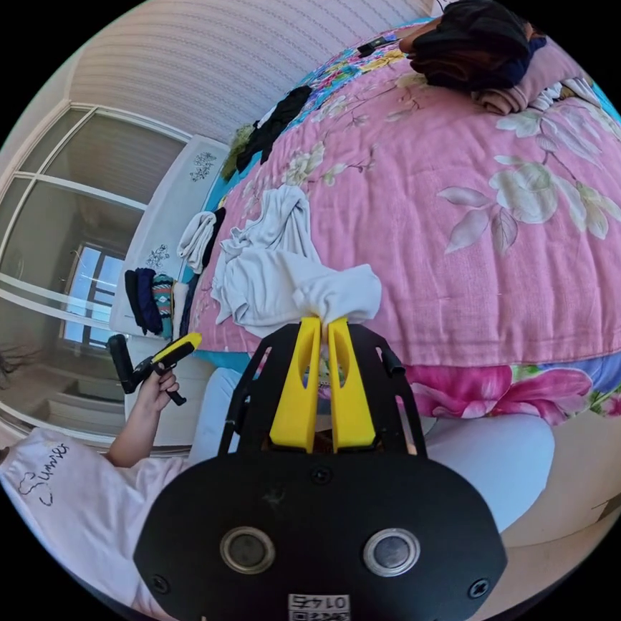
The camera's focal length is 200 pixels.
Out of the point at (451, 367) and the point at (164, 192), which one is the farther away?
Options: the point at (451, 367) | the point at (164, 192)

the point at (164, 192)

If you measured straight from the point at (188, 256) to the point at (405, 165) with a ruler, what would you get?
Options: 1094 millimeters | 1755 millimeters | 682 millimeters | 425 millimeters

1094 millimeters

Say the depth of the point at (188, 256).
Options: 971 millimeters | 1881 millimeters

971 millimeters

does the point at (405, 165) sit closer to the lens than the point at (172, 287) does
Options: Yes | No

Yes

